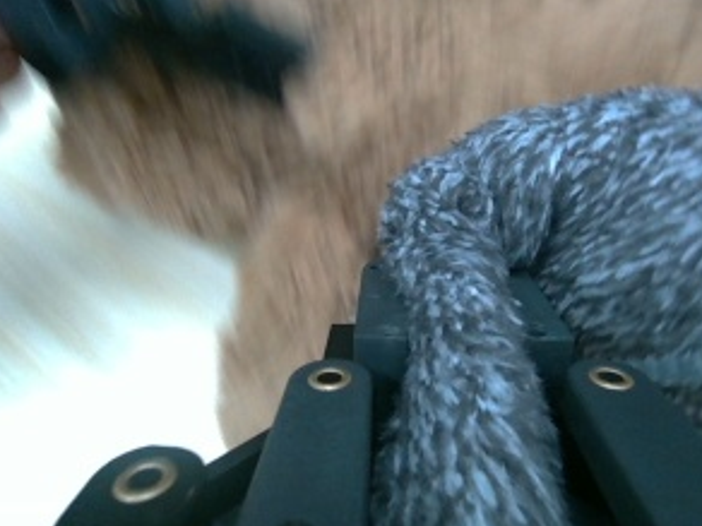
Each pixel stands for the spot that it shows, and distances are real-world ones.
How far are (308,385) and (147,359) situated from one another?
0.515 ft

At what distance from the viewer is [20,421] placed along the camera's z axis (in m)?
0.206

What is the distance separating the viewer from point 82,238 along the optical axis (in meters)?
0.243

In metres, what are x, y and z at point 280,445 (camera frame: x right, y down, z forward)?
(-0.008, 0.021, 0.061)

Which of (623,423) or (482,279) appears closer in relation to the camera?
(623,423)

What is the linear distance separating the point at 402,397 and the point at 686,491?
3.6 centimetres

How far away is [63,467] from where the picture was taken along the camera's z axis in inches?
7.67

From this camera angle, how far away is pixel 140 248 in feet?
0.771

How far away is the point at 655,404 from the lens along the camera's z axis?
0.211 feet

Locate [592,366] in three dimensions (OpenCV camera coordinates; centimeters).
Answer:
(3.5, 1.5, 7.3)

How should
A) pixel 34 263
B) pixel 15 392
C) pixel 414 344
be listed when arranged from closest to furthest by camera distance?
1. pixel 414 344
2. pixel 15 392
3. pixel 34 263

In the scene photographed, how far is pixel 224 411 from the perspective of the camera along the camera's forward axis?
0.624 ft

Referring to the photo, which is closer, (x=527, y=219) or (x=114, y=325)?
(x=527, y=219)

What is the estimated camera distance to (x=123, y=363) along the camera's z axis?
210mm

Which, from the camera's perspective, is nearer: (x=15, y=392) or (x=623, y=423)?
(x=623, y=423)

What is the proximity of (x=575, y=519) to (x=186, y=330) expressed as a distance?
178 millimetres

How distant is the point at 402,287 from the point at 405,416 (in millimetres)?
24

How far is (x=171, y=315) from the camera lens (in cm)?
21.7

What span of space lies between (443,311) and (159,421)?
0.507 feet

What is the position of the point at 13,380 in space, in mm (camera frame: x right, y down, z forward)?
(-131, 46, 214)

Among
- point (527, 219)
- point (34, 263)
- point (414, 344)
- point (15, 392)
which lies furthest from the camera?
point (34, 263)

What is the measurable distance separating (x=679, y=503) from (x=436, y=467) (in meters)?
0.026

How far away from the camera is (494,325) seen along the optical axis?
7.4 centimetres
